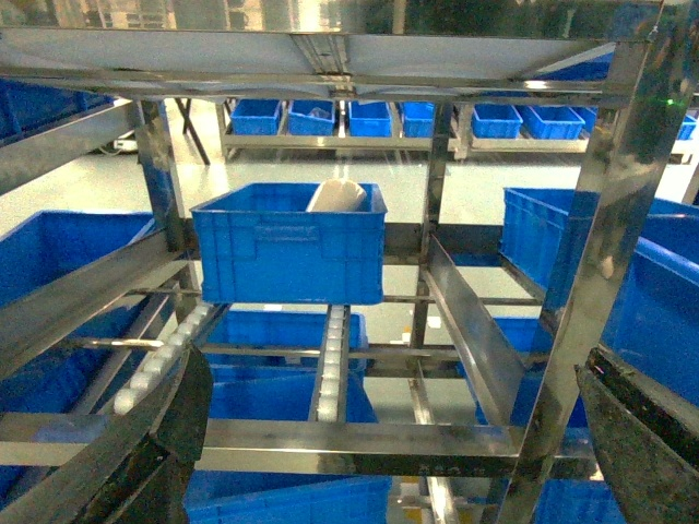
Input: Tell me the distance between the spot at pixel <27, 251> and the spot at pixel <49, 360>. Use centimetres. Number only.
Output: 61
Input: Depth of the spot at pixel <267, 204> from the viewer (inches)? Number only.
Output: 43
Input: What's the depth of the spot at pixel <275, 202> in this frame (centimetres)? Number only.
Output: 110
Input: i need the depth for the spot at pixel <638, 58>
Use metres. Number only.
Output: 0.27
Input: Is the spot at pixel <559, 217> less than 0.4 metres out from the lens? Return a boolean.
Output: false
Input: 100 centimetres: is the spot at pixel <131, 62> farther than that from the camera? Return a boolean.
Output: false
